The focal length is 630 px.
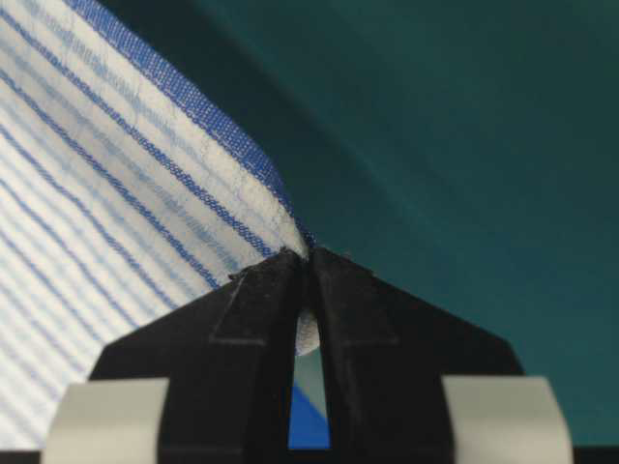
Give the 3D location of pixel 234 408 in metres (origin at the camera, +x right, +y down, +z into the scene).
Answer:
(-0.009, 0.021, 0.077)

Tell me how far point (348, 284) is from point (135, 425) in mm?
53

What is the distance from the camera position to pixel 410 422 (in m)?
0.077

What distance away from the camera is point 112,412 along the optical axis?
0.250 ft

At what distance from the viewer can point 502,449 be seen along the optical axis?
76mm

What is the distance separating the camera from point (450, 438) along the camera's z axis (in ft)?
0.254

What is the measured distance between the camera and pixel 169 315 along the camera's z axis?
100 millimetres

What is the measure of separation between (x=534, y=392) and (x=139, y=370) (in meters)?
0.050

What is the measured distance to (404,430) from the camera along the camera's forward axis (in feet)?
0.253

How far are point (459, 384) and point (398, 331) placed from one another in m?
0.017

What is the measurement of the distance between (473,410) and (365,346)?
0.70 inches

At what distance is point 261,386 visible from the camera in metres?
0.082

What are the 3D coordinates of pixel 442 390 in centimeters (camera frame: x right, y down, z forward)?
(1.7, 1.9, 7.9)

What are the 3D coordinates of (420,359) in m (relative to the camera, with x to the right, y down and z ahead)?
(0.015, 0.016, 0.084)

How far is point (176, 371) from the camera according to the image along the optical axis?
0.263 feet

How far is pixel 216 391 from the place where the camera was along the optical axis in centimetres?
7.8

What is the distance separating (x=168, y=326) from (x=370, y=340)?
0.099 feet

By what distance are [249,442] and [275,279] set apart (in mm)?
47
